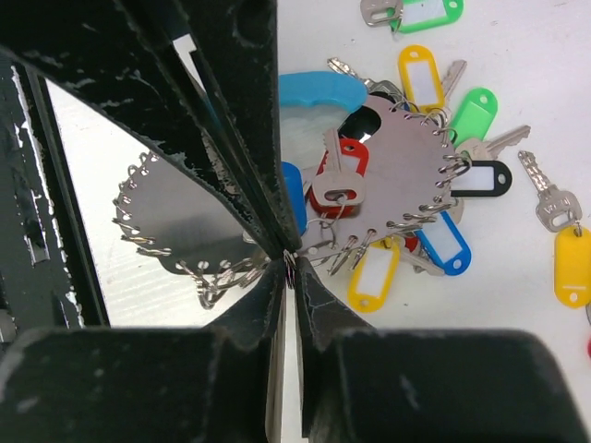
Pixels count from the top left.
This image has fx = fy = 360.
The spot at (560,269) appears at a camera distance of 21.3 cm.
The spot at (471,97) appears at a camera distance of 21.9 cm.
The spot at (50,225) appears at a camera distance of 21.4 cm.
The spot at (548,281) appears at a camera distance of 21.4 cm.
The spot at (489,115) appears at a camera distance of 21.6 cm.
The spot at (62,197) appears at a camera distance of 21.7 cm.
